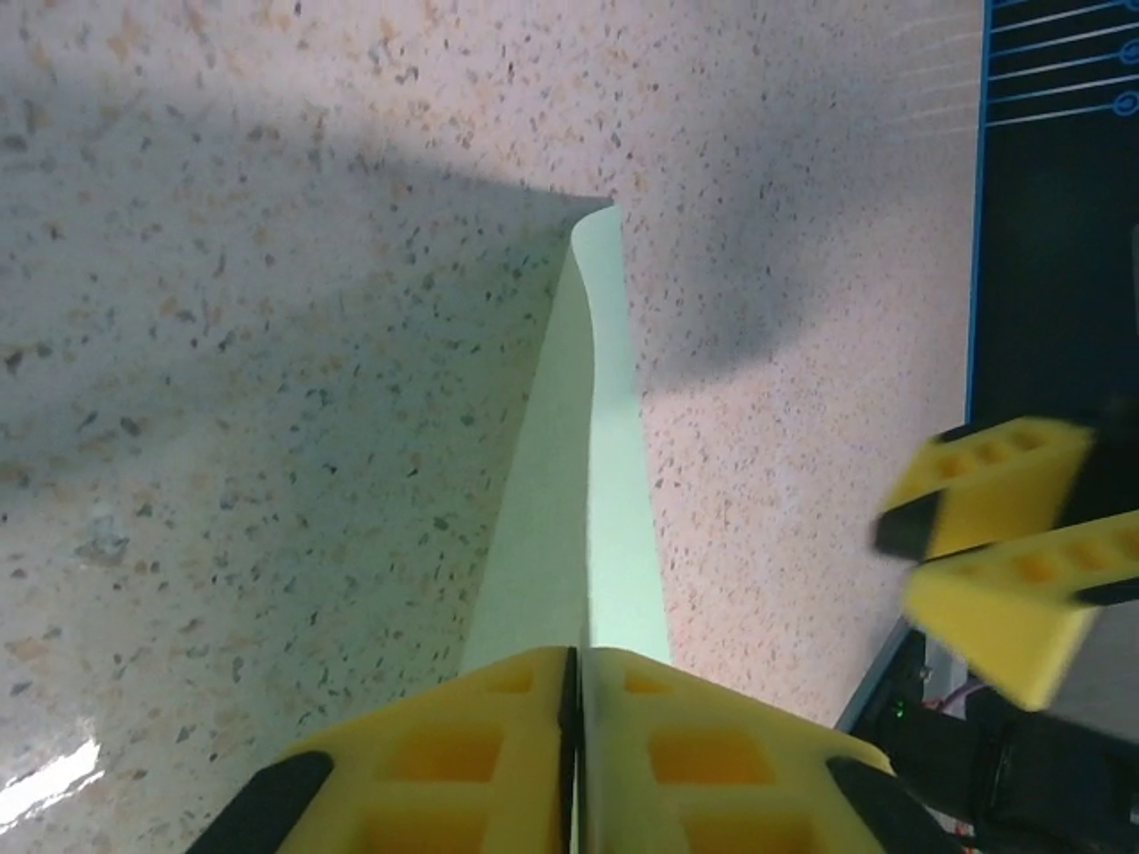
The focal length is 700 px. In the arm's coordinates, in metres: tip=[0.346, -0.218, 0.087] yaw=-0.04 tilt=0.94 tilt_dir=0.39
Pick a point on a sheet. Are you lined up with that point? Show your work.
Sheet: at (588, 483)
Going straight down, the gripper lands at: (291, 564)
Offset right in the picture ≈ 0.094 m
Offset up in the picture ≈ 0.003 m
Picture right, in the arm's axes = (cos(yaw), sin(yaw)) = (cos(-0.04), sin(-0.04)) = (0.999, -0.040)
Picture up, in the arm's axes = (-sin(yaw), cos(yaw)) = (0.040, 0.999)
Move = offset right · picture right + offset up · picture up = 0.094 · (0.999, -0.040) + 0.003 · (0.040, 0.999) = (0.094, -0.001) m
Goal = tip + move = (0.346, -0.218) + (0.094, -0.001) = (0.440, -0.219) m
Length of the move = √(0.094² + (-0.001)²) = 0.094 m
Lined up (within 0.02 m)? 0.094 ≥ 0.02, so no
